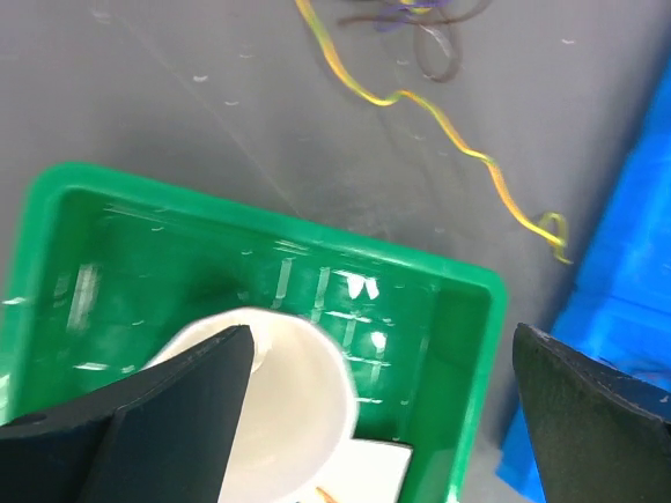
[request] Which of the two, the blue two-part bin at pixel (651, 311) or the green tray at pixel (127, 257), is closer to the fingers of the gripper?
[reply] green tray
